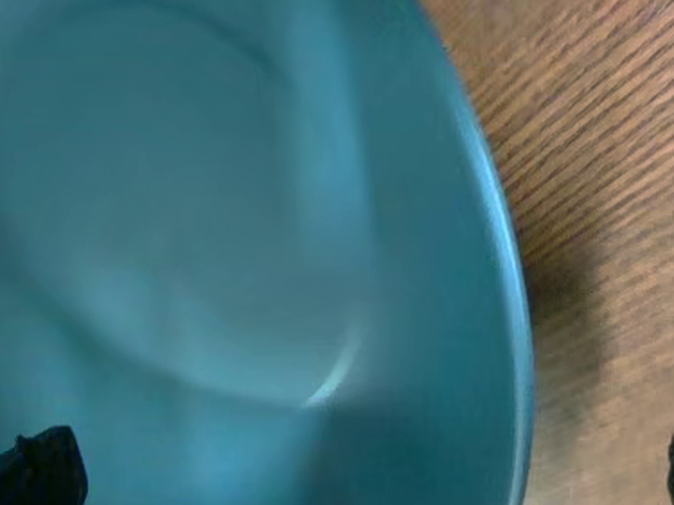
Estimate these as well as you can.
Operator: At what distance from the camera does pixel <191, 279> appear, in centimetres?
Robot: 15.5 centimetres
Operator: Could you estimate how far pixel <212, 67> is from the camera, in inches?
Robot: 5.1 inches
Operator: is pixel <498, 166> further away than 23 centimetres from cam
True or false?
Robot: false
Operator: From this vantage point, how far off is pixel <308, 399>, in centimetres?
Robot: 15.0 centimetres
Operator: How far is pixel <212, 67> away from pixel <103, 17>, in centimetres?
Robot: 3.1 centimetres
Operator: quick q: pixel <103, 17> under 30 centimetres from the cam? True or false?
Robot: true
